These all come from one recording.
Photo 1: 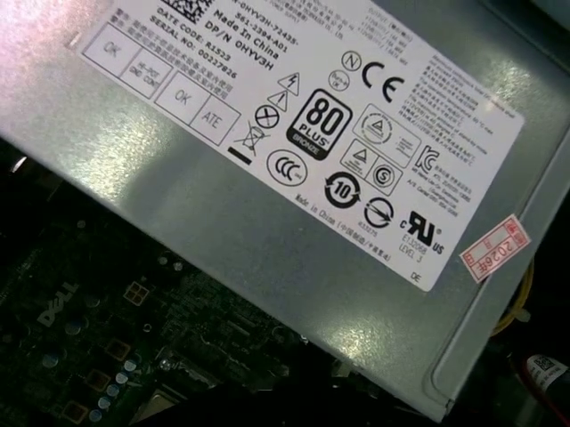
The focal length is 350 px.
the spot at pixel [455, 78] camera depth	3 in.
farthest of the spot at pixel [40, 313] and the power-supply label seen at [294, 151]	The spot at pixel [40, 313].
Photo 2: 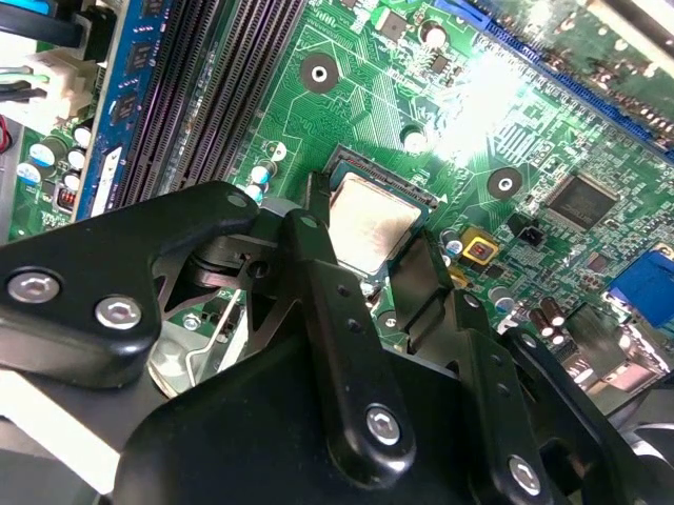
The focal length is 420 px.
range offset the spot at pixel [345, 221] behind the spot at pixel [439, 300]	1 in.
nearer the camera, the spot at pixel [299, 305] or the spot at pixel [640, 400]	The spot at pixel [299, 305].
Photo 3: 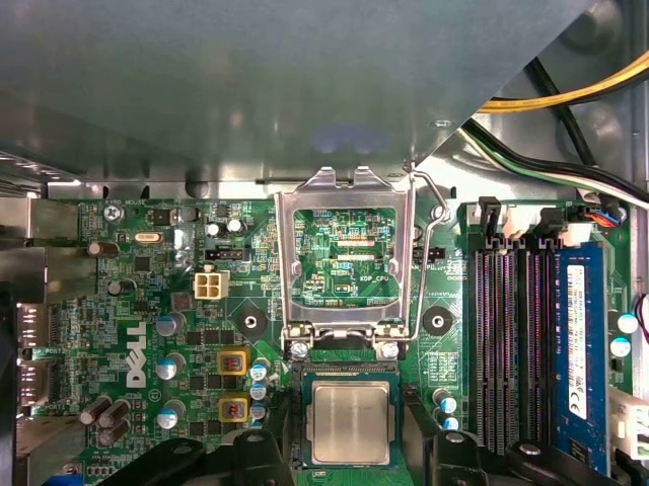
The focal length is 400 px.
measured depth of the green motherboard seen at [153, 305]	6 in.
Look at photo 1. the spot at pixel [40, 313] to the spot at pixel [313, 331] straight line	7 in.
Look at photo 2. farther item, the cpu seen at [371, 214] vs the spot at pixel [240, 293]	The spot at pixel [240, 293].
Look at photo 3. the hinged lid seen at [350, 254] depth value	6 in.
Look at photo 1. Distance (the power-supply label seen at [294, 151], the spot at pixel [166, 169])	1 in.
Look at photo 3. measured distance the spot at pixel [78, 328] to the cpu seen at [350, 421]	5 in.
